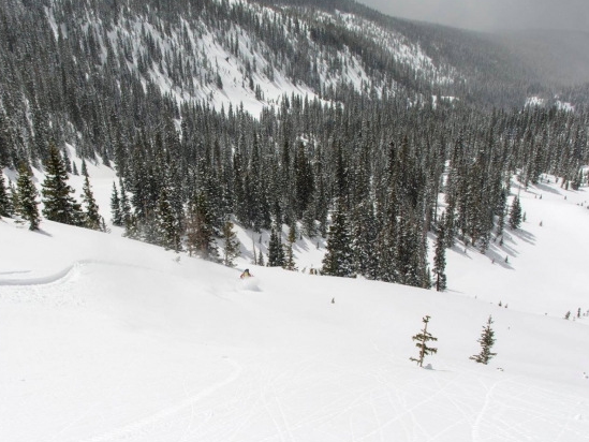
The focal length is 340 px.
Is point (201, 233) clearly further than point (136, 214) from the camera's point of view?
No

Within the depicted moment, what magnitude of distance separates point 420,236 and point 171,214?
48920 millimetres

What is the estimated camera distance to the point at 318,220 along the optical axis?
80.4 m

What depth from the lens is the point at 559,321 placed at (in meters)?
35.1

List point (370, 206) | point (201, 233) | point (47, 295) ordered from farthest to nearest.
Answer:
1. point (370, 206)
2. point (201, 233)
3. point (47, 295)

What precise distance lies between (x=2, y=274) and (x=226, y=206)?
2386 inches

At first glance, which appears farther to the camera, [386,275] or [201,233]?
[386,275]

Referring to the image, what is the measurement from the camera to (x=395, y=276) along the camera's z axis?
183 ft

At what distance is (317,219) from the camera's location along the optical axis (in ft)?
263

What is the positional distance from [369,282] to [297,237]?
135ft

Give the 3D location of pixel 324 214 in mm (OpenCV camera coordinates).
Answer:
(6775, -1602, 79320)

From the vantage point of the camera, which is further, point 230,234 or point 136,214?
point 136,214

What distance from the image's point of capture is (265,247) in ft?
235

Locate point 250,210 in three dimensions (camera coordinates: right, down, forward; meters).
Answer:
(-9.83, -2.23, 74.18)

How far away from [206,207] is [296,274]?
72.5ft

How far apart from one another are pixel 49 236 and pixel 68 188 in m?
19.1

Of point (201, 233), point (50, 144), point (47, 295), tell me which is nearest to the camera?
point (47, 295)

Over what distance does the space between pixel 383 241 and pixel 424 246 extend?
16453mm

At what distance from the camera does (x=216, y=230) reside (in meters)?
64.1

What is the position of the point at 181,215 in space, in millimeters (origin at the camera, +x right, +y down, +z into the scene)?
(-22614, -1160, 66164)

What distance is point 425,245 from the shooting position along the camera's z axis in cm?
7069

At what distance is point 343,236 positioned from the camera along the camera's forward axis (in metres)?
51.1

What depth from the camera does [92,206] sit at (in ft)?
156
